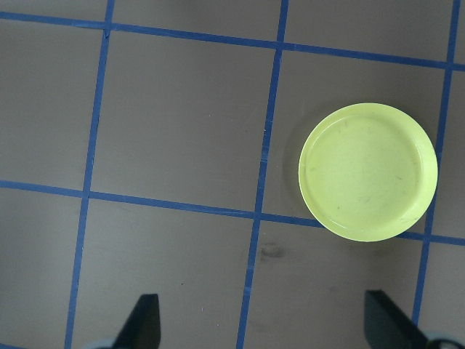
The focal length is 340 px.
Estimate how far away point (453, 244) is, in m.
0.465
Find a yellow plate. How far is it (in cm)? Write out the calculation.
Location: (368, 163)
Endpoints: (298, 172), (437, 172)
Apparent size = 437 - 298 = 139 px
Real size ≈ 18.4 cm
Distance = focal length * real size / apparent size = 340 * 18.4 / 139 = 45.0 cm
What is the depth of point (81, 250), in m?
0.476
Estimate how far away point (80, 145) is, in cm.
47.3
